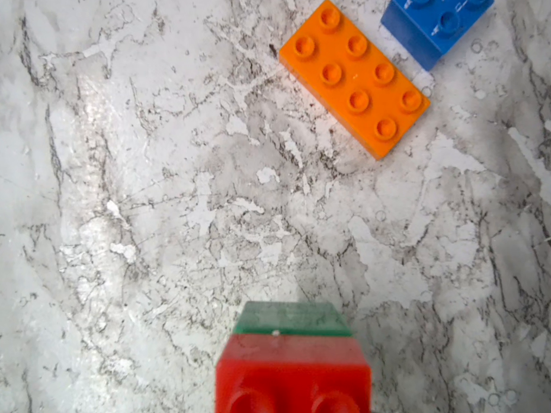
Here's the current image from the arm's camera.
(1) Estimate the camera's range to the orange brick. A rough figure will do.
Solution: Approximately 174 mm.
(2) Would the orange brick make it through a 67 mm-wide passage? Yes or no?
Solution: Yes.
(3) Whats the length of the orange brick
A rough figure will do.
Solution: About 63 mm.
